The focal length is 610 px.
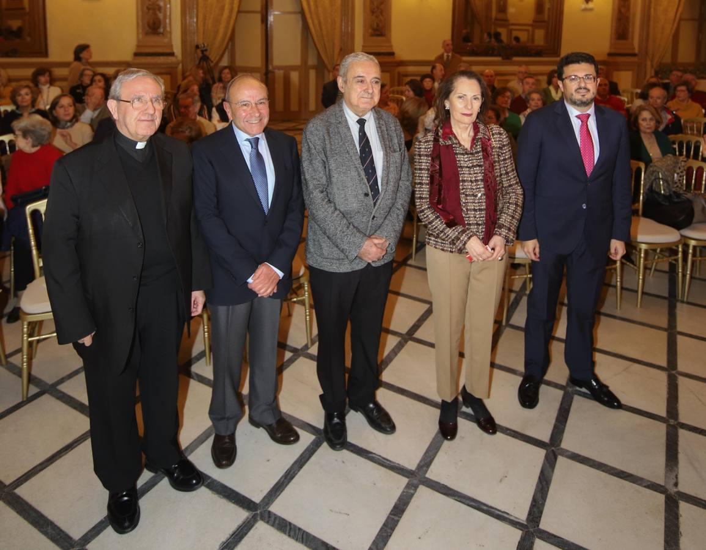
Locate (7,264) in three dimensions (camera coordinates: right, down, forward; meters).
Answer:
(-2.78, -0.08, 4.92)

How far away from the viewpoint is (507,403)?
3117 millimetres

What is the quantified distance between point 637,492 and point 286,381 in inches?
69.1

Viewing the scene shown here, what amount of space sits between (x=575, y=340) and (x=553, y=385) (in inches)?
12.3

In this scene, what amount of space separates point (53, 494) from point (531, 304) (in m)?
2.31

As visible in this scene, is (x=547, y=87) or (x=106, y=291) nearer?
(x=106, y=291)

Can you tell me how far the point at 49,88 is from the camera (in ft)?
24.7

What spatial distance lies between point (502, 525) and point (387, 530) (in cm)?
44

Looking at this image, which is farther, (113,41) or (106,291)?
(113,41)

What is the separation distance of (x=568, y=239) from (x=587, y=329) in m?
0.50

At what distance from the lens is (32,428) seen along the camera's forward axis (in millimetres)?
2867

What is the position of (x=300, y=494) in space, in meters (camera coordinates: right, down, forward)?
(-0.21, 0.88, 2.45)

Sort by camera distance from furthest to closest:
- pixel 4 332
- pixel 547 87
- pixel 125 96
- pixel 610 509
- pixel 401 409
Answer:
pixel 547 87, pixel 4 332, pixel 401 409, pixel 610 509, pixel 125 96

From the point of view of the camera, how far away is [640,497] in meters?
2.46

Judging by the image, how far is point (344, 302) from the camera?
2.57 metres

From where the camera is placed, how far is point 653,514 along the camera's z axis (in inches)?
93.1

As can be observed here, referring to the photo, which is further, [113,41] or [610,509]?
[113,41]

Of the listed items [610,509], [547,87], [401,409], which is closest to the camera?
[610,509]

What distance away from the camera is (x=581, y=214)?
2.86 m

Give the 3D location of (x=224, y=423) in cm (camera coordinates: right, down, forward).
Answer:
(-55, 63, 262)

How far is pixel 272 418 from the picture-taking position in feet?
9.11

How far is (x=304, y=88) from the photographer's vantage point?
11.5 m

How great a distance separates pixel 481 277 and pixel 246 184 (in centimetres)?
104
